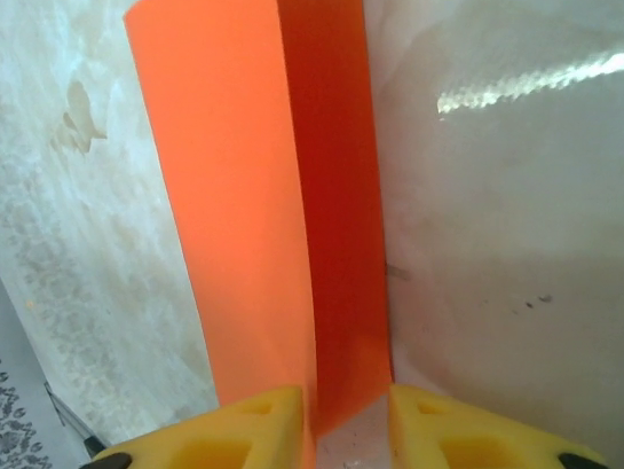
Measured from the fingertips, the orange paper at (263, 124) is 6.0 centimetres away.
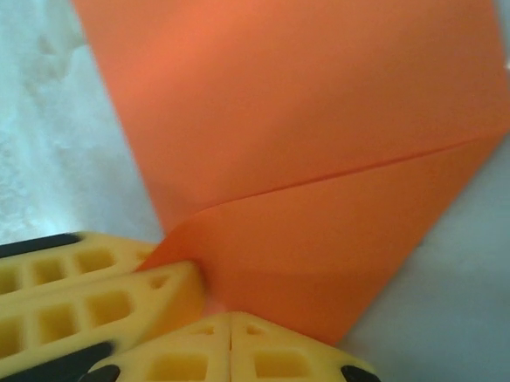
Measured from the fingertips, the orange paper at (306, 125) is 5.8 centimetres away.
